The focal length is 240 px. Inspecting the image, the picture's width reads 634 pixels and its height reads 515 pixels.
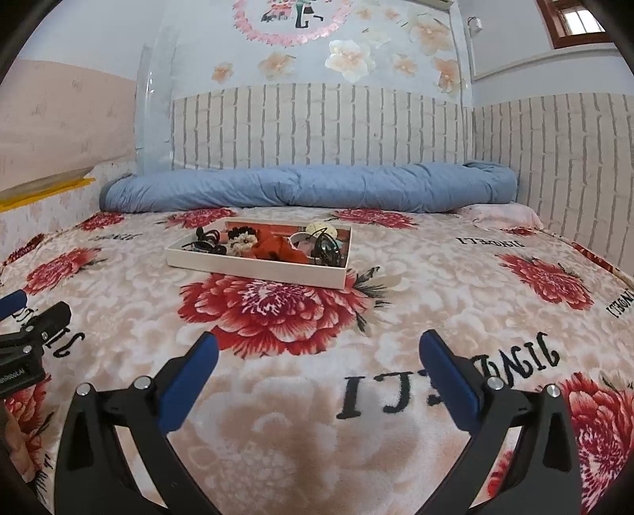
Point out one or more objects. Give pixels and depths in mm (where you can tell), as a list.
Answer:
- rolled blue quilt [308,185]: 872 mm
- cream flower scrunchie [244,243]: 465 mm
- orange scrunchie [273,247]
- shallow white tray [253,272]: 367 mm

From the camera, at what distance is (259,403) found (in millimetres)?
169

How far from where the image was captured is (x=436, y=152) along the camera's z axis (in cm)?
121.4

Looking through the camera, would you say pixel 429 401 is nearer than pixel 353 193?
Yes

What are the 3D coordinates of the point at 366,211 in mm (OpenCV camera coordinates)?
(179, -178, 870)

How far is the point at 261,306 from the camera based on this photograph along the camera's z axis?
30.4cm

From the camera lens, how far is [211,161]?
1212 millimetres

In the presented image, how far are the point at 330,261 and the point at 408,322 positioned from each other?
0.562 ft

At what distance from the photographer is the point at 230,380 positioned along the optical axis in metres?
0.189

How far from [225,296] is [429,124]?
4.625 feet

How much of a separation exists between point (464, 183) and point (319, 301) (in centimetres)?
85.3

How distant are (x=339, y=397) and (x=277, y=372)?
0.062 metres

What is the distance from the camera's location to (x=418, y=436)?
5.29 inches

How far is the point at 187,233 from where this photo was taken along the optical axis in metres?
0.585

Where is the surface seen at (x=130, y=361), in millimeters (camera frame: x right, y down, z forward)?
(-196, 106, 184)

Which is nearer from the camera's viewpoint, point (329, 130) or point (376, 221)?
point (376, 221)

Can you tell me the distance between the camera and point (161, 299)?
0.296 meters

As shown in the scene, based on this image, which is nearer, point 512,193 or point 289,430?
point 289,430
